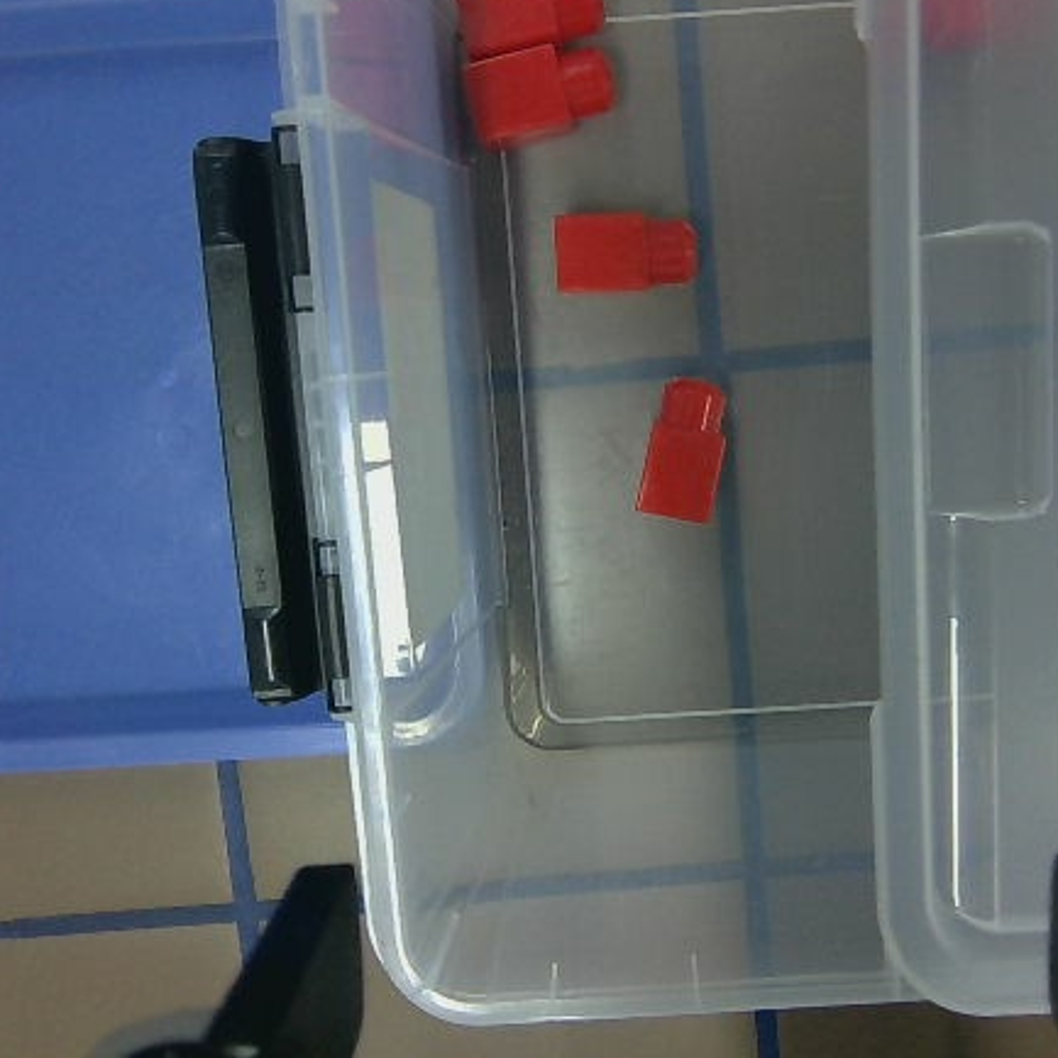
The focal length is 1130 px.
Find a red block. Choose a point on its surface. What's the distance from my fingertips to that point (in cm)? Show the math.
Where the fingertips would meet: pixel (697, 882), depth: about 16.0 cm
Red block: pixel (687, 445), depth: about 46.8 cm
Forward = object depth - fingertip depth = 46.8 - 16.0 = 30.8 cm
Right of the fingertips: about 2.0 cm
Down from the fingertips: about -7.0 cm
Straight-line distance = sqrt(forward^2 + right^2 + down^2) = sqrt(30.8^2 + 2.0^2 + (-7.0)^2) = 31.6 cm
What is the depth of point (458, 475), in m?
0.443
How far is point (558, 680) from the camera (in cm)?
51.0
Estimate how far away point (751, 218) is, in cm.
48.6
